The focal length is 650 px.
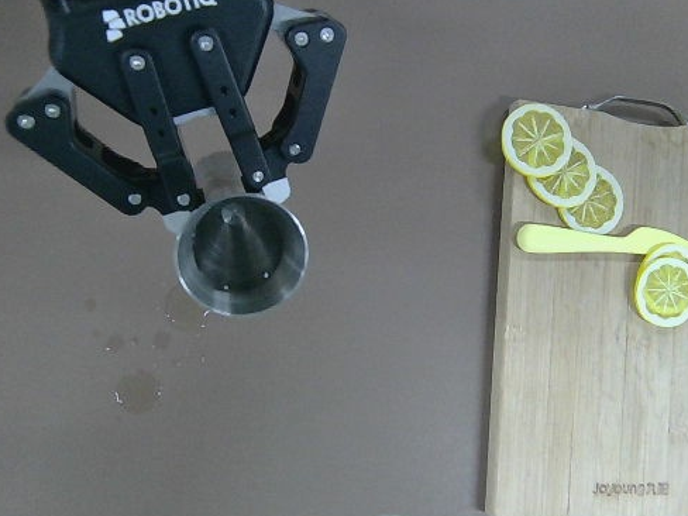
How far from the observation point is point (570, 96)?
1.783ft

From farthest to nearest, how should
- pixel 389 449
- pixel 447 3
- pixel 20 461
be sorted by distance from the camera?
pixel 447 3, pixel 389 449, pixel 20 461

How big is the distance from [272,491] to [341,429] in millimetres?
67

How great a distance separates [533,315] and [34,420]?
36.9 centimetres

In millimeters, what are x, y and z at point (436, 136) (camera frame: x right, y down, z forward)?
(73, -97, 518)

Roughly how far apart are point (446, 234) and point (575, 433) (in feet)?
0.619

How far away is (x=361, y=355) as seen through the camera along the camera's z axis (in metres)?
0.494

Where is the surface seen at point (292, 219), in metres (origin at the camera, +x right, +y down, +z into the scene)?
(-0.018, -0.014, 0.236)

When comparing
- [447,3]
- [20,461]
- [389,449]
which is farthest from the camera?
[447,3]

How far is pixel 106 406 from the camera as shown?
1.493ft

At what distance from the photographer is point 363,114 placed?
0.507m

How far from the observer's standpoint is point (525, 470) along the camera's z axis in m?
0.497

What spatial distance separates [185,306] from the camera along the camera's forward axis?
1.543 feet

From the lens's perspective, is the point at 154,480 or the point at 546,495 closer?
the point at 154,480

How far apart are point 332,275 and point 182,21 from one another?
0.922ft

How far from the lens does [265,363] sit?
18.86 inches

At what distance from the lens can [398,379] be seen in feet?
1.636

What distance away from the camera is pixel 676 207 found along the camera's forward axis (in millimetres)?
538

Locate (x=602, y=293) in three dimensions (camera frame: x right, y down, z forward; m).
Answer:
(0.209, 0.029, 0.519)

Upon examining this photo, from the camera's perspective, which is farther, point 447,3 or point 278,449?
point 447,3

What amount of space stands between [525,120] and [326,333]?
0.227m

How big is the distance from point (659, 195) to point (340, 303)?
11.10 inches
